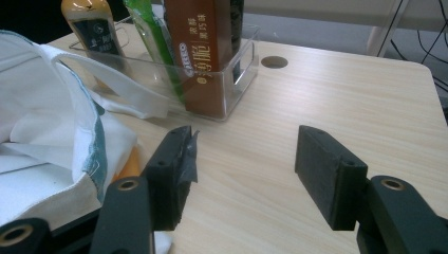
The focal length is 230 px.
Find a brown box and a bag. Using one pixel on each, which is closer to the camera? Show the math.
Brown box: at (198, 18), depth ≈ 22.6 cm
Bag: at (68, 144), depth ≈ 29.5 cm
Comparison: 22.6 < 29.5
Answer: brown box
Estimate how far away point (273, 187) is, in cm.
23.7
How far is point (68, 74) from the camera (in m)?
0.161
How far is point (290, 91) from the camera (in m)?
0.356
